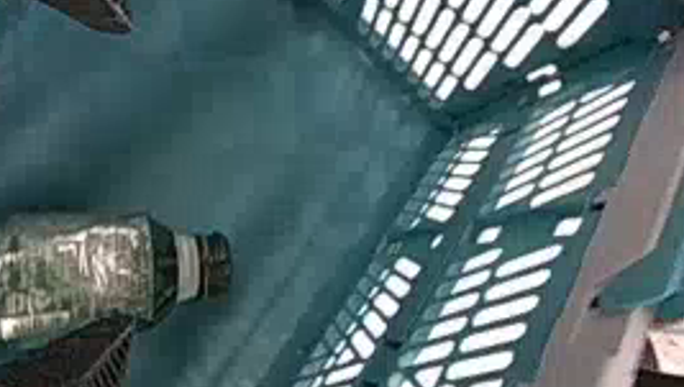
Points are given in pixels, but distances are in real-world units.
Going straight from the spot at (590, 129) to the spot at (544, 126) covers 4.2 centimeters.
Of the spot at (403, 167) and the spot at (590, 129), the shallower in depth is the spot at (590, 129).
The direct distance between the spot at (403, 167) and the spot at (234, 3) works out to 17.6 centimeters.
